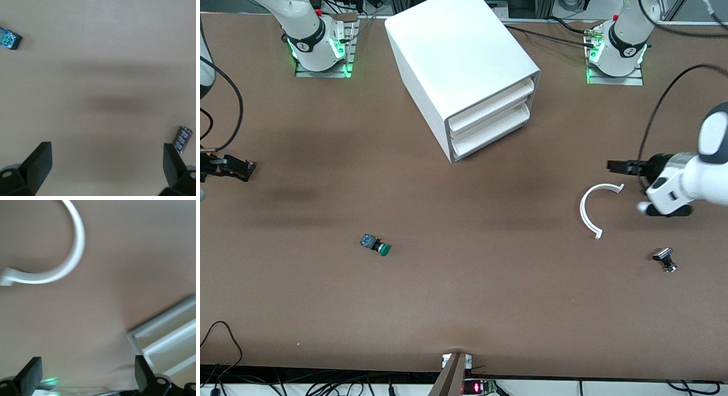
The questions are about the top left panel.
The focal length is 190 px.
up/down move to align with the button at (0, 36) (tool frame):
4.8 inches up
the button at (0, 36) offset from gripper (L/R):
9.6 inches left
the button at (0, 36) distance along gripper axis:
10.0 inches
